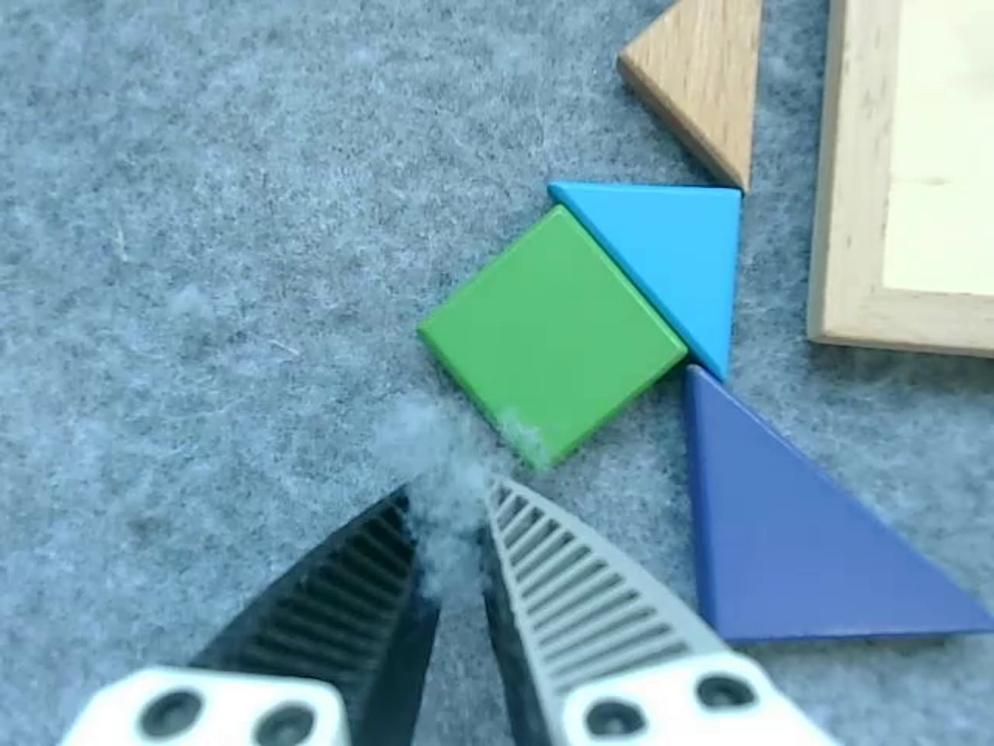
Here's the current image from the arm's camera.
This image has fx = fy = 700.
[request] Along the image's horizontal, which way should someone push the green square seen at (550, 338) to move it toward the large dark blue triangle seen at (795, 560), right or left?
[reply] Right.
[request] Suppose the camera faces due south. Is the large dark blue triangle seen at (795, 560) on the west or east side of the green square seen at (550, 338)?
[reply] West.
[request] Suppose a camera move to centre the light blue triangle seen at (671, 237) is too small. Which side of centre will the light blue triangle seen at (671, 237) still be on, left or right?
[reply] Right.
